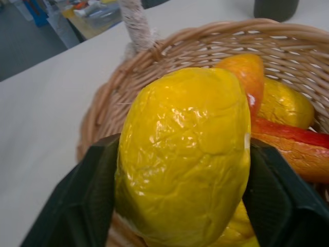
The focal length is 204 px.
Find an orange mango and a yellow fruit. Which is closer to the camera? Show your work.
Orange mango: pixel (247, 77), depth ≈ 16.0 cm
Yellow fruit: pixel (185, 154), depth ≈ 6.7 cm
Depths: 6.7 < 16.0
Closer to the camera: yellow fruit
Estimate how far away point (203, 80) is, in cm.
7.7
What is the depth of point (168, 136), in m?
0.069
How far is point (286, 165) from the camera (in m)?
0.067
